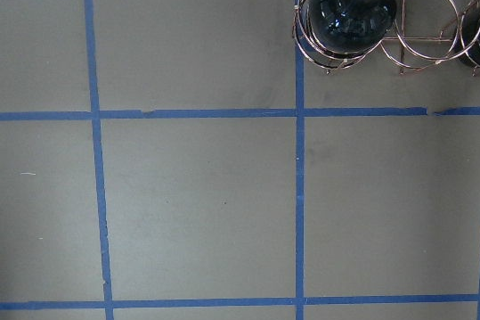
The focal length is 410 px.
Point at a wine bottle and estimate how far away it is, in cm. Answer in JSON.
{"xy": [351, 14], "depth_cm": 30.8}
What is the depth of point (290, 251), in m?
0.53
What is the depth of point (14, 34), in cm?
47.4
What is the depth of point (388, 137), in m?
0.50
